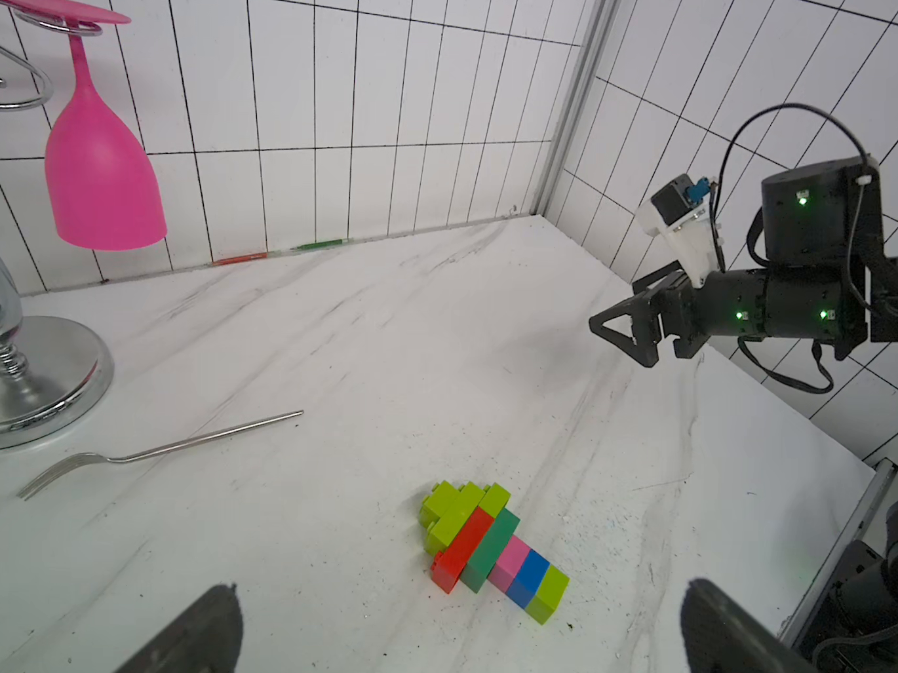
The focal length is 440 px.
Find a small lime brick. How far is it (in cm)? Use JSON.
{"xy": [543, 605], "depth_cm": 36.0}
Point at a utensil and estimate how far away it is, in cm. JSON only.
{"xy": [76, 460], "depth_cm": 37.3}
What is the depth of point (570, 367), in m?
0.61
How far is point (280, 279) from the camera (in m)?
0.60
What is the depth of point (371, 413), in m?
0.48
